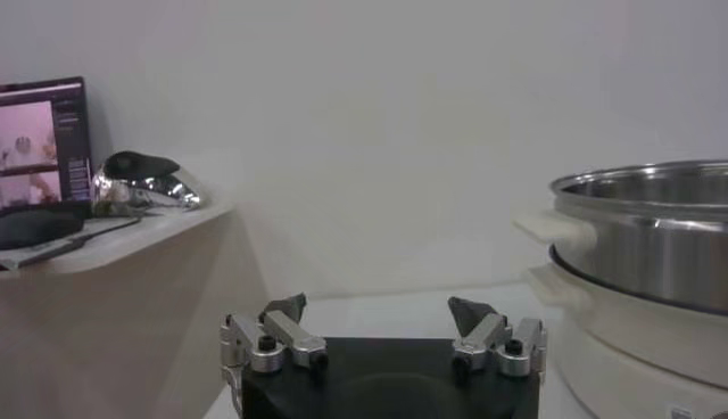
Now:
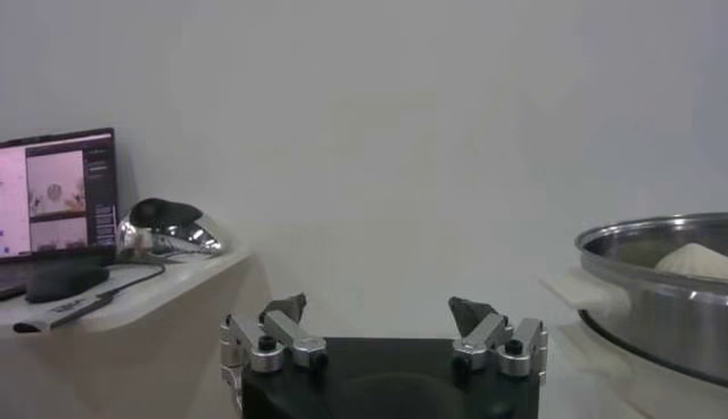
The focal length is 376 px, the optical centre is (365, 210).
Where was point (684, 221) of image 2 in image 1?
[654, 170]
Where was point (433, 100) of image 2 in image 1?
[417, 52]
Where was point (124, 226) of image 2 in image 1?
[98, 180]
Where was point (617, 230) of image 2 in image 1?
[591, 178]
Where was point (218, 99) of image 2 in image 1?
[194, 48]
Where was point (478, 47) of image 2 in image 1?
out of view
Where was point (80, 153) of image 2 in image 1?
[48, 103]
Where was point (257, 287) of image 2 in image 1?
[238, 243]
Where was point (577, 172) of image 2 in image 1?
[558, 128]
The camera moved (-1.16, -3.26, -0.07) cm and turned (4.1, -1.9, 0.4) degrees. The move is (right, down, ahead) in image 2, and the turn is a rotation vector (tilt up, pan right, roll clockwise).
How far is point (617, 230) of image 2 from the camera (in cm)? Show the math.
Match in image 1: (591, 178)
Lens distortion: small
Corrected for the turn = (591, 178) rotated by (-4.1, 1.9, -0.4) degrees = (607, 203)
Parallax in y = 203 - 230 = -27 px
Pixels from centre = 203 - 210 = -7 px
Depth = (focal length * move down - pixels from centre * move ahead) / parallax = (376 * (-3.26) - (-7) * (-0.07)) / (-27) = (-1225.76 - 0.49) / (-27) = -1226.25 / (-27) = 45.4 cm
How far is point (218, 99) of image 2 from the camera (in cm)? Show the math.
Match in image 1: (194, 48)
Lens distortion: small
Corrected for the turn = (194, 48) rotated by (-4.1, 1.9, -0.4) degrees = (212, 82)
Parallax in y = 82 - 99 = -17 px
Pixels from centre = 82 - 210 = -128 px
Depth = (focal length * move down - pixels from centre * move ahead) / parallax = (376 * (-3.26) - (-128) * (-0.07)) / (-17) = (-1225.76 - 8.96) / (-17) = -1234.72 / (-17) = 72.6 cm
